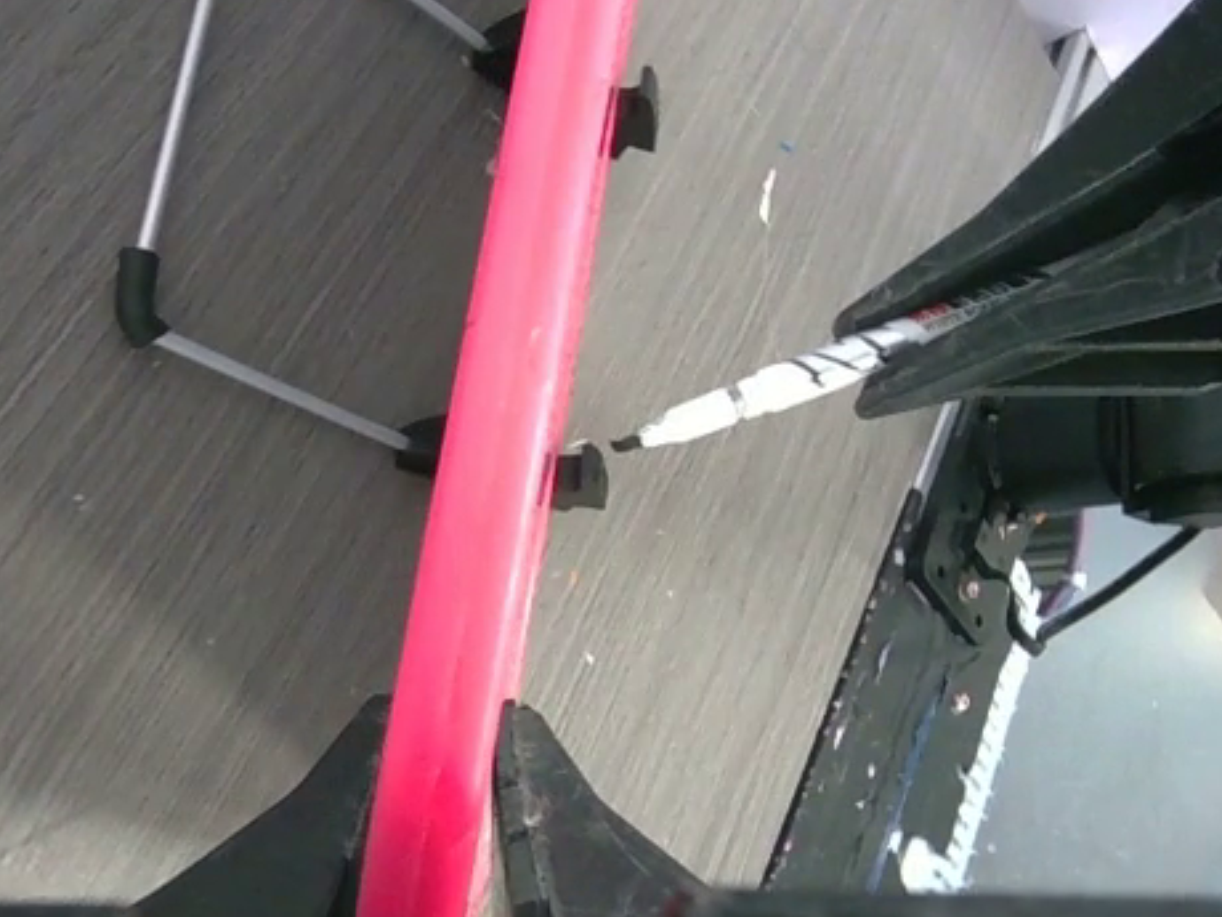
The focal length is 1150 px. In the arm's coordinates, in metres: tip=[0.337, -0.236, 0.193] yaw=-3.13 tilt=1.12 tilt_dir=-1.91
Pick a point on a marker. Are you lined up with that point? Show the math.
Marker: pixel (824, 370)
Where the gripper would land if lowered vertically: (37, 729)
Error right in the image ≈ 0.117 m
Error up in the image ≈ 0.077 m
Image right, in the arm's axes = (cos(yaw), sin(yaw)) = (cos(-3.13), sin(-3.13)) = (-1.000, -0.012)
Image up, in the arm's axes = (-sin(yaw), cos(yaw)) = (0.012, -1.000)
Move = error right · image right + error up · image up = 0.117 · (-1.000, -0.012) + 0.077 · (0.012, -1.000) = (-0.116, -0.078) m
Goal = tip + move = (0.337, -0.236) + (-0.116, -0.078) = (0.221, -0.314) m
Length of the move = √((-0.116)² + (-0.078)²) = 0.140 m
Lined up (within 0.02 m)? 0.140 ≥ 0.02, so no
